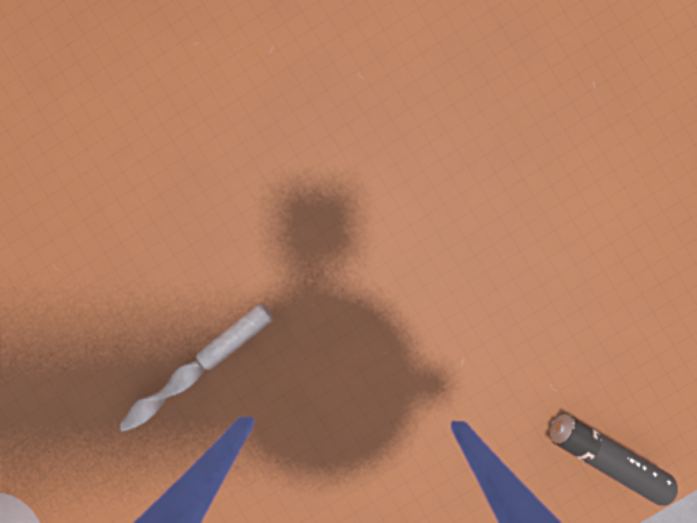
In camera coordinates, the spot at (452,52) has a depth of 17.3 centimetres.
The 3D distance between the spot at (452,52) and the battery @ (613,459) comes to 18.5 centimetres.
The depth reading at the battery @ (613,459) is 15.9 centimetres.
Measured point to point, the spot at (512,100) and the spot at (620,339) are 11.6 centimetres apart.
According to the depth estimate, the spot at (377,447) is 17.6 centimetres from the camera.
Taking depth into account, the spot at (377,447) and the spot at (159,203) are 14.8 centimetres apart.
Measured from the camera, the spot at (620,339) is 17.3 centimetres away.
